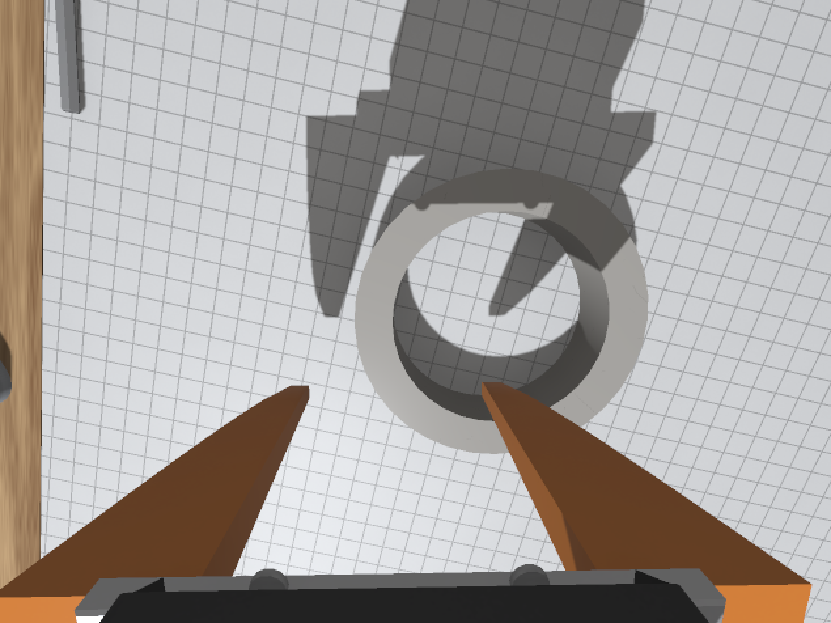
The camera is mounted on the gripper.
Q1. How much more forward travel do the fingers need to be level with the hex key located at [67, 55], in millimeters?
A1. 25 millimeters

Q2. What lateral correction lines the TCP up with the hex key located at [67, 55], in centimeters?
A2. Left by 11.5 centimeters

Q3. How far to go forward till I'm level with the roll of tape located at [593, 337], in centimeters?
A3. 1.2 centimeters

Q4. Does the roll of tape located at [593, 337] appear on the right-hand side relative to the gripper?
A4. Yes

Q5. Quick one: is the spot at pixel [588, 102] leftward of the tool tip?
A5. No

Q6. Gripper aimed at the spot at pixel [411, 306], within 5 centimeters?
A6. Yes

